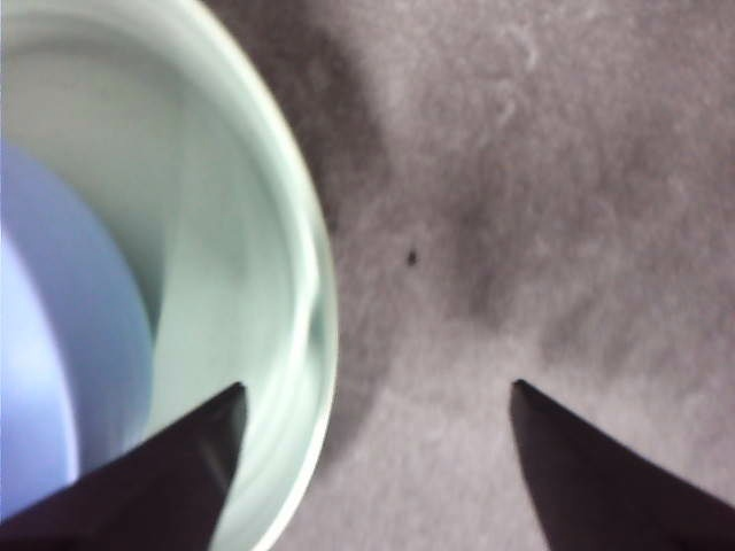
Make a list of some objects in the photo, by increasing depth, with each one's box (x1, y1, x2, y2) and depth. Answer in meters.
1. blue cup: [0, 143, 152, 519]; 0.100 m
2. light green bowl: [2, 0, 338, 550]; 0.147 m

